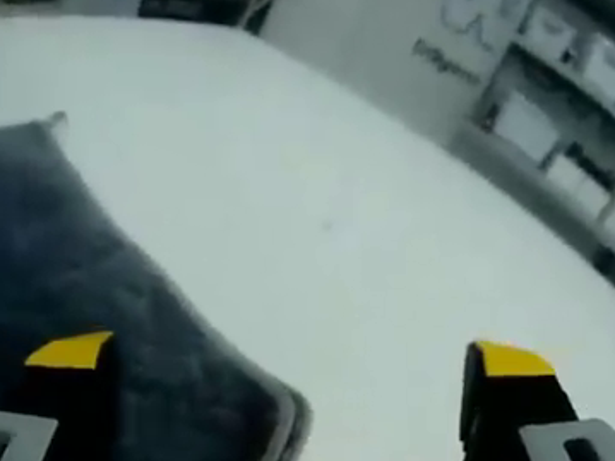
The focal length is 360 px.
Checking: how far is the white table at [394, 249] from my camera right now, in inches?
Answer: 15.6
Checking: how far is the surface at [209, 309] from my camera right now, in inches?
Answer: 9.4
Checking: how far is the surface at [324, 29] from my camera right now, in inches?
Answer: 92.3
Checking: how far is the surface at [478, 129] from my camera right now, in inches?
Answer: 69.1
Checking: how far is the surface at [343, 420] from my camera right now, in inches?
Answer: 8.5
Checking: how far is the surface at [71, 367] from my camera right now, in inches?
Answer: 3.1
